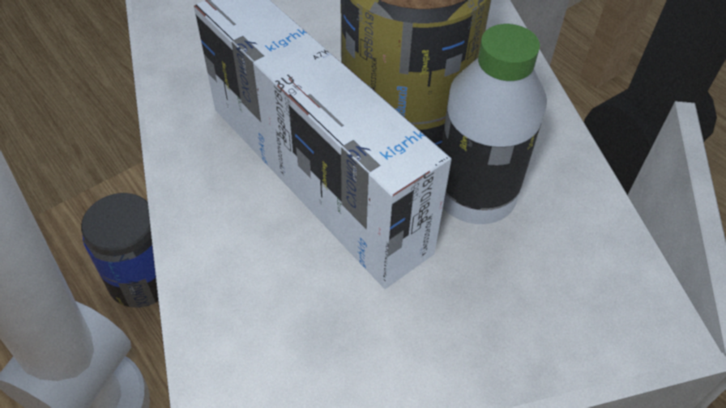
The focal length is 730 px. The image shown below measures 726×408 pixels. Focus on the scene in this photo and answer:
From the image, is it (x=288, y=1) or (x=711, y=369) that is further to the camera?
(x=288, y=1)

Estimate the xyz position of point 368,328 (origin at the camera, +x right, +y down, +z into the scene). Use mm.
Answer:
(3, 71, 416)

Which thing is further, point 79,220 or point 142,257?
point 79,220

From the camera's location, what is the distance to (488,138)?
0.397m

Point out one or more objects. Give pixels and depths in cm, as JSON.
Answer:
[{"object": "jar", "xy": [122, 248], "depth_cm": 79.4}, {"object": "bottle", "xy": [493, 125], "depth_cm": 39.0}, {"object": "box", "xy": [326, 135], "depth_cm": 38.4}]

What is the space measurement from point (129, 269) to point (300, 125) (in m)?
0.488

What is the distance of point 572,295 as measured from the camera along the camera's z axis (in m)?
0.431

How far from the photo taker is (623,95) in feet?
2.700

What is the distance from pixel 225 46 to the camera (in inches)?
17.10

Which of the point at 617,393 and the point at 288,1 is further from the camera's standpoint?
the point at 288,1

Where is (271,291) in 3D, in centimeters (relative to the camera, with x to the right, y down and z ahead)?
(-5.3, 5.2, 42.9)

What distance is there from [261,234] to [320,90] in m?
0.105

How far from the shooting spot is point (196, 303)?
42.3 centimetres

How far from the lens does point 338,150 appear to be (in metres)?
0.381

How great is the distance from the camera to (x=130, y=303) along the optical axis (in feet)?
2.892

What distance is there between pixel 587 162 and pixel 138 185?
2.268 ft

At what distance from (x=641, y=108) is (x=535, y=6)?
161 mm

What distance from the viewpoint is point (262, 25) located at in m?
0.431
